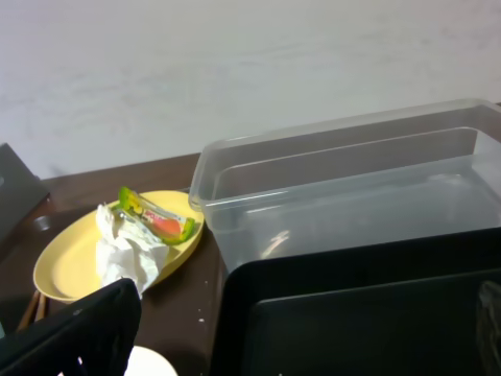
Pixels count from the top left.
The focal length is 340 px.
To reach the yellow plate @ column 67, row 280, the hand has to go left.
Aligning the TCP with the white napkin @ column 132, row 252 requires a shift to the left.
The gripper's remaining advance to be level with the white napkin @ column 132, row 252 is 21.8cm.
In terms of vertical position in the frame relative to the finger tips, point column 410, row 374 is further down.
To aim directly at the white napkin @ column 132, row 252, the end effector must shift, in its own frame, down.
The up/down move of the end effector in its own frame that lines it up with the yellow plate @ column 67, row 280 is 16.9cm down.
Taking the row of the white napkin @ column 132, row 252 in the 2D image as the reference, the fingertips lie below it.
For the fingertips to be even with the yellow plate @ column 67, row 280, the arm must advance 21.1cm.
